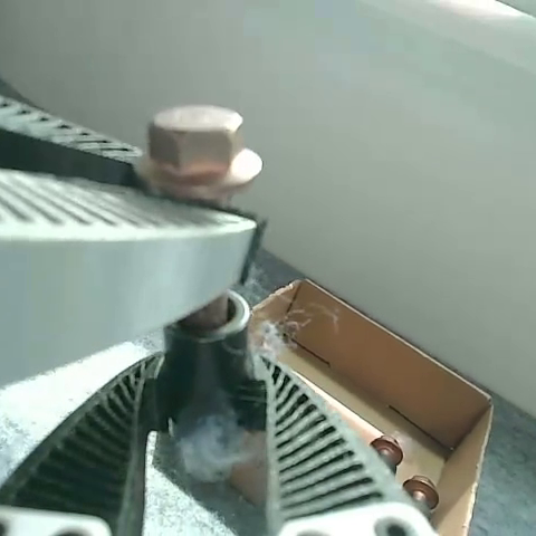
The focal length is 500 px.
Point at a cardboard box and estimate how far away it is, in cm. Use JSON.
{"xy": [367, 371], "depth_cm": 37.0}
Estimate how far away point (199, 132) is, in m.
0.07
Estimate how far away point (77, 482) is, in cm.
8.0
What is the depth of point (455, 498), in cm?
26.8
